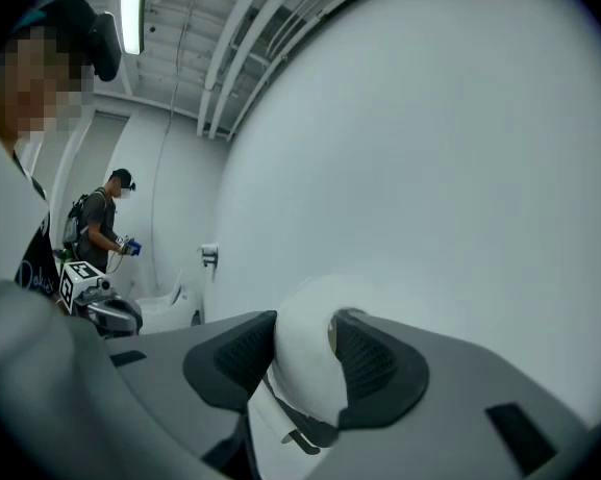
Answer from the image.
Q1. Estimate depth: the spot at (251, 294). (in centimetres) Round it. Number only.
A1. 49

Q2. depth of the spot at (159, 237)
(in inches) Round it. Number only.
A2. 60

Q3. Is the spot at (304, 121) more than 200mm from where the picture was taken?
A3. yep

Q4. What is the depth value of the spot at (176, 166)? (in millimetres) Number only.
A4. 1626

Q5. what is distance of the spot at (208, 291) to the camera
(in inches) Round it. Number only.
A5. 52

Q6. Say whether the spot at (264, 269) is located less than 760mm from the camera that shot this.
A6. yep

